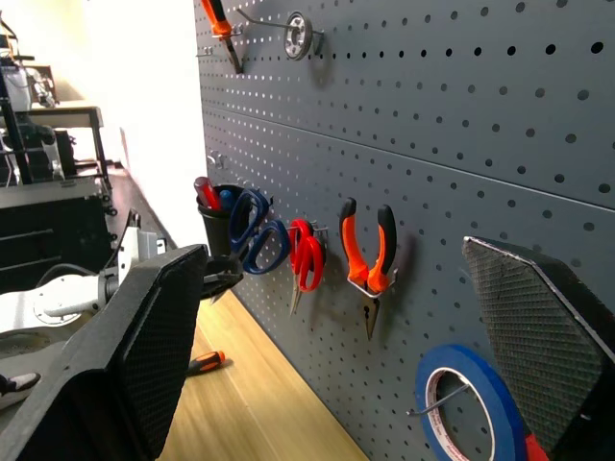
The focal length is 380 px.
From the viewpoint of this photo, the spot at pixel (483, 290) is 9.6 centimeters away.
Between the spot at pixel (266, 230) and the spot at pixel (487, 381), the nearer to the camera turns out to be the spot at pixel (487, 381).
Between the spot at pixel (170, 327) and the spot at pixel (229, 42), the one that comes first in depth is the spot at pixel (170, 327).
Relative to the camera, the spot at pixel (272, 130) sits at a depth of 50.7 centimeters.
